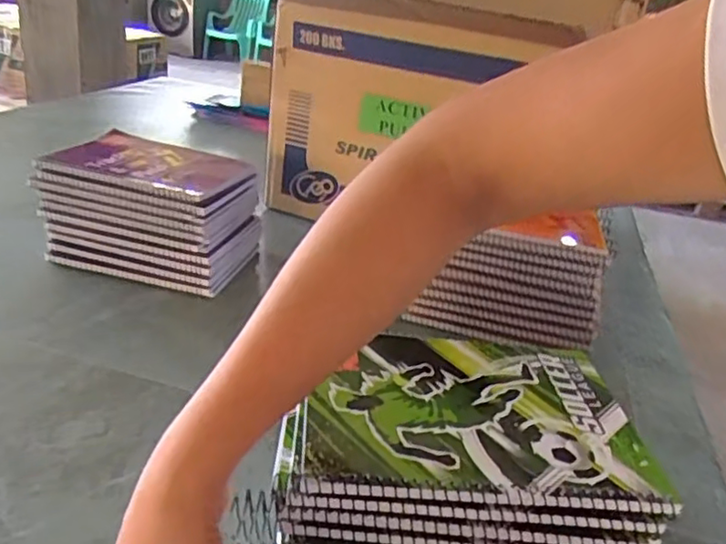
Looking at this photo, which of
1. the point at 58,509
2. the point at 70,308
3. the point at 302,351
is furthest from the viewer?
the point at 70,308

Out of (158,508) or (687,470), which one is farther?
(687,470)

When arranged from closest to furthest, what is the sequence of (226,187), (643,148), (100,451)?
1. (643,148)
2. (100,451)
3. (226,187)

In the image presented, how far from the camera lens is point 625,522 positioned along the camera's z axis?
1.100 ft

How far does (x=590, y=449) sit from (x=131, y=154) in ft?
1.972

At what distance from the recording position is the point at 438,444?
13.89 inches

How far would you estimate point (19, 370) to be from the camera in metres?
0.554

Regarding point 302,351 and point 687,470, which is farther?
point 687,470

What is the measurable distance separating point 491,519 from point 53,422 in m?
0.349

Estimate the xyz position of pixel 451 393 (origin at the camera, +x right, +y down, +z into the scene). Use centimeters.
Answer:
(5.5, 7.5, 39.8)

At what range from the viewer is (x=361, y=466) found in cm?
32.6

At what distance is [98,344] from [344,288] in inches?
15.00

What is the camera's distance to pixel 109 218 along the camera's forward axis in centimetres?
70.4

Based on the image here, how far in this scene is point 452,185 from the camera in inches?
11.90

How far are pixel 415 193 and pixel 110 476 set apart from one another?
1.012 feet

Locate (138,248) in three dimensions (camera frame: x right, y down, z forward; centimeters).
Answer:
(-24.8, -2.6, 70.9)

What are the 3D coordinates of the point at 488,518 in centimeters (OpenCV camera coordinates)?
(6.4, 12.6, 32.8)

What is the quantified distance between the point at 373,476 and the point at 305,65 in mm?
675

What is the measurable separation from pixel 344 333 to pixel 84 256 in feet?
1.693

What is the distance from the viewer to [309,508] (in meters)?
0.324

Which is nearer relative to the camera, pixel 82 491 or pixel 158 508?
pixel 158 508

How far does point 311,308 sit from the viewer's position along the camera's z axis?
301 millimetres

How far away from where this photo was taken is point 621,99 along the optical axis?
267mm
